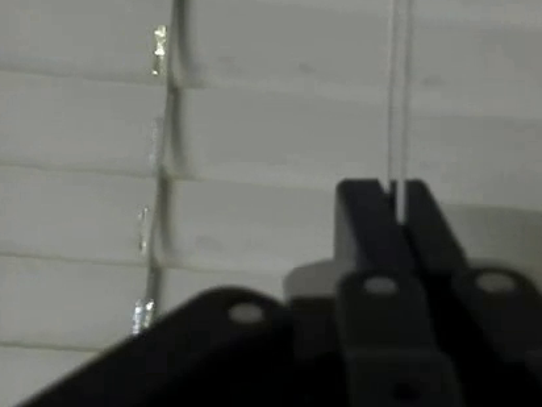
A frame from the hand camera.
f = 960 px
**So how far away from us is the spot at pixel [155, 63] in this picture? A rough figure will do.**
8 inches.

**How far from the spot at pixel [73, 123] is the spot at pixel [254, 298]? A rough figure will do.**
3 inches.

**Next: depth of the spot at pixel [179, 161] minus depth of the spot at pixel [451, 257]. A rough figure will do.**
2 inches.

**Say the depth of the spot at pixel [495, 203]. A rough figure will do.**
8 inches.

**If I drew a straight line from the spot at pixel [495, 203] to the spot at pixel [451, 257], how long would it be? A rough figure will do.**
3 inches.

